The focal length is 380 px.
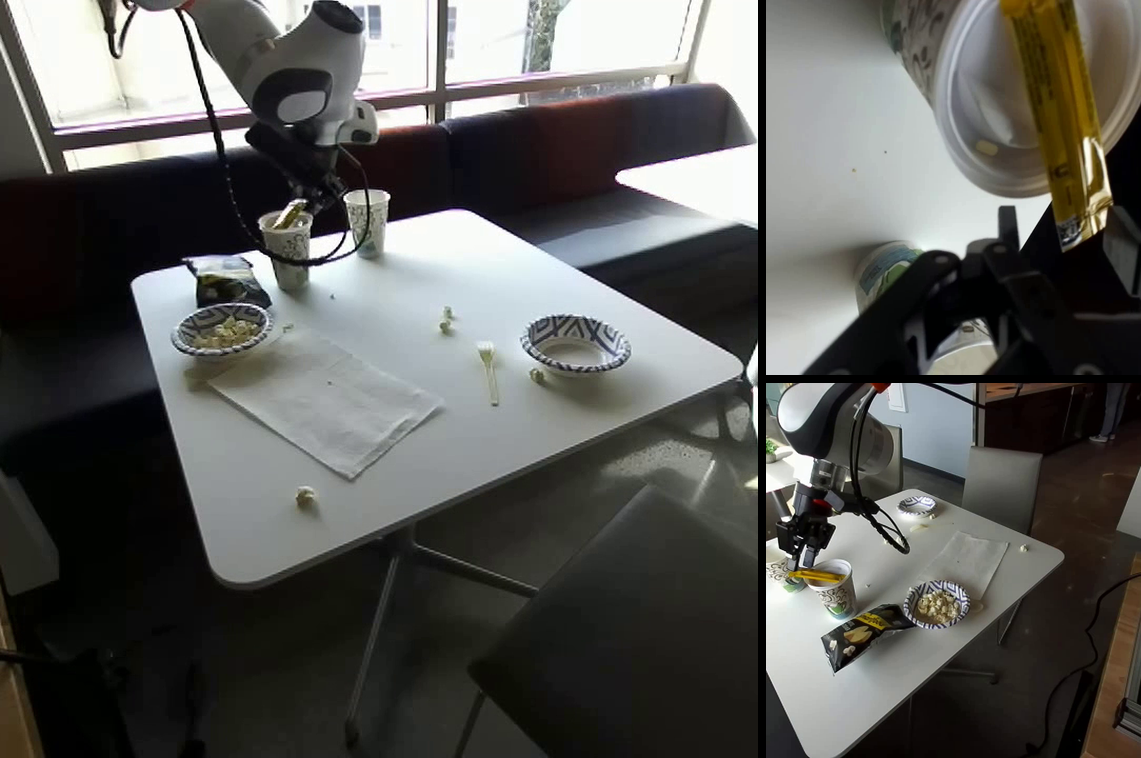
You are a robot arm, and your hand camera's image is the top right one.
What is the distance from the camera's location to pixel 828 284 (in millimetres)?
292

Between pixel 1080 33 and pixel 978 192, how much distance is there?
6.92 inches

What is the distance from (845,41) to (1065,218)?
149 millimetres

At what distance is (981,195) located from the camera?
30.8 cm

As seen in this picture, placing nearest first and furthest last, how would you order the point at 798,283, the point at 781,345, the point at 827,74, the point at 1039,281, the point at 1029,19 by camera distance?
the point at 1039,281, the point at 1029,19, the point at 827,74, the point at 798,283, the point at 781,345

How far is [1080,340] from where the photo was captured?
0.245ft

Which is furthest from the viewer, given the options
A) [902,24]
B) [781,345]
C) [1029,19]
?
[781,345]

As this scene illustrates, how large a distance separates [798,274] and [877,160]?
99 millimetres

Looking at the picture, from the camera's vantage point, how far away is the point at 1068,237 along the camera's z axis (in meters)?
0.152

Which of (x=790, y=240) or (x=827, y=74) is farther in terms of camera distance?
(x=790, y=240)

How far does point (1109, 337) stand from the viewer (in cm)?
8.5

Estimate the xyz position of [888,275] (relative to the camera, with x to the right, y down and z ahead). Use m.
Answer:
(-0.044, 0.060, 0.265)

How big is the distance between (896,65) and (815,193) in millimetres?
94

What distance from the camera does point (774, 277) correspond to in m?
0.270

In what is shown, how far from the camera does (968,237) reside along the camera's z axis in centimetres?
32.8

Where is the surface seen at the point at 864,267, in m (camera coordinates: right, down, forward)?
(-0.063, 0.058, 0.284)

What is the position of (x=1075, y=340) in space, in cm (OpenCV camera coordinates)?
(2.5, 3.1, 7.5)

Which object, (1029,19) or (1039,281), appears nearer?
(1039,281)

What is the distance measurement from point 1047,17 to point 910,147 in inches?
5.84

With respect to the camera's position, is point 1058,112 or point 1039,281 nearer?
point 1039,281

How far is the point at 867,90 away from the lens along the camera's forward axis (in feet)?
0.750

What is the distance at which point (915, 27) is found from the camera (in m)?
0.142

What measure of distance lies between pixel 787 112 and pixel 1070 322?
19.1 cm
